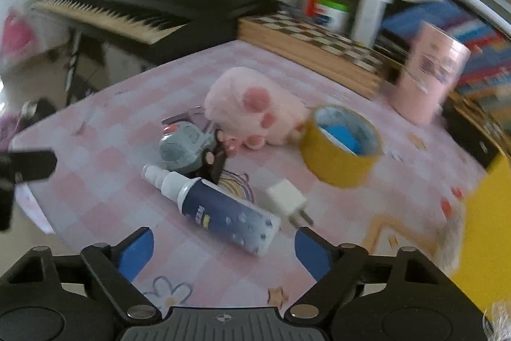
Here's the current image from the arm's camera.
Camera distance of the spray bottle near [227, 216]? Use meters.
approximately 0.193 meters
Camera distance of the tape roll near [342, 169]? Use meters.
approximately 0.248 meters
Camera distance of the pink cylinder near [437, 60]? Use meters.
approximately 0.299 meters
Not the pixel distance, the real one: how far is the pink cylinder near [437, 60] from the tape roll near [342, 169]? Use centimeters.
approximately 26.7 centimeters
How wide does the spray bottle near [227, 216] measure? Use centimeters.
approximately 3.1 centimeters
